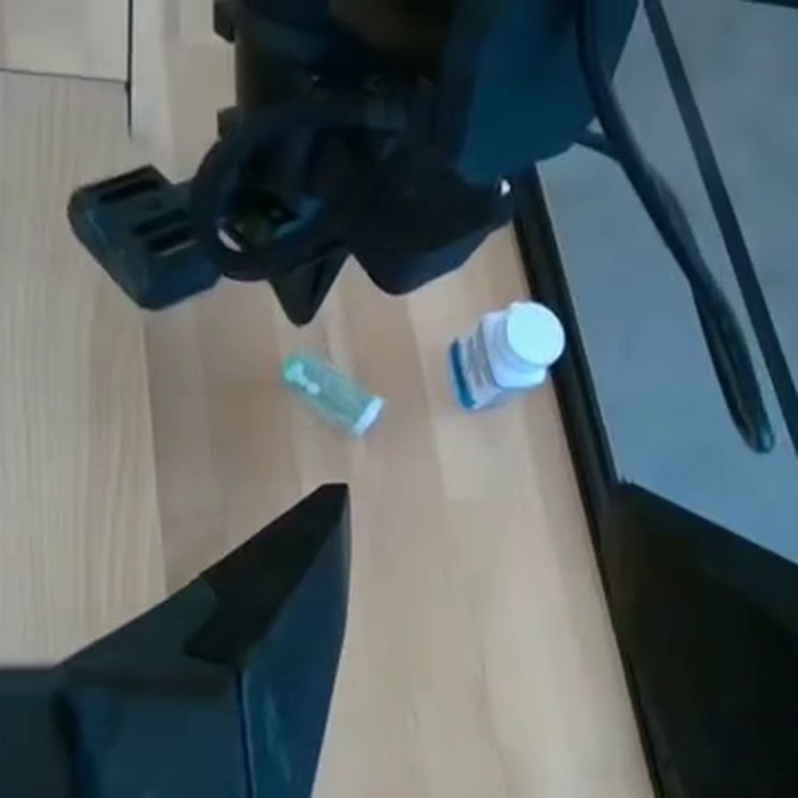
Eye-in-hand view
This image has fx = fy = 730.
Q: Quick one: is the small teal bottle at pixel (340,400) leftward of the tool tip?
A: yes
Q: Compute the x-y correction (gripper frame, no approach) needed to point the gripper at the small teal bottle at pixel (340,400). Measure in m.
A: Shift 0.049 m to the left and 0.106 m down.
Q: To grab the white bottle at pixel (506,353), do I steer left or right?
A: Right, no doubt.
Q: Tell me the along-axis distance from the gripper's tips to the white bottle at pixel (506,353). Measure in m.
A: I'd say 0.310 m.
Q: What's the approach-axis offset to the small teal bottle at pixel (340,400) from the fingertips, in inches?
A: 12.8 in or so.
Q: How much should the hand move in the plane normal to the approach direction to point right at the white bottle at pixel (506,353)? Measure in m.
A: Aligning the claw with the white bottle at pixel (506,353) in the tool frame takes 0.050 m to the right and 0.071 m down.
